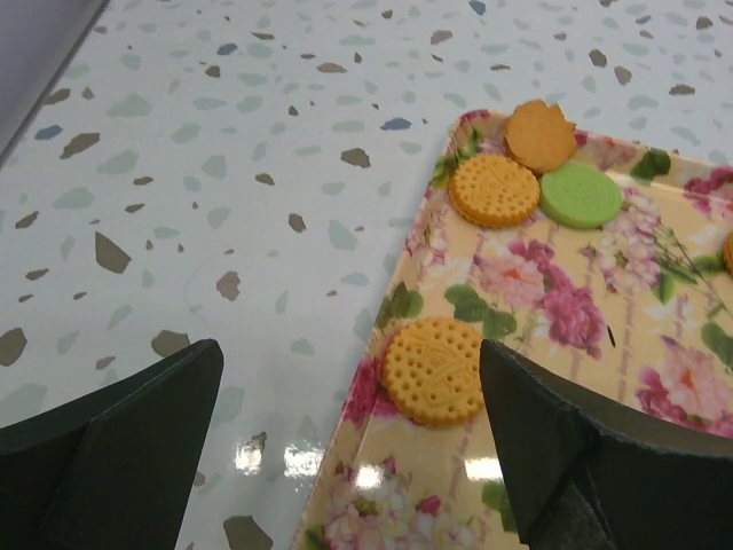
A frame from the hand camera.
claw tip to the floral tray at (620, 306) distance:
14.6 cm
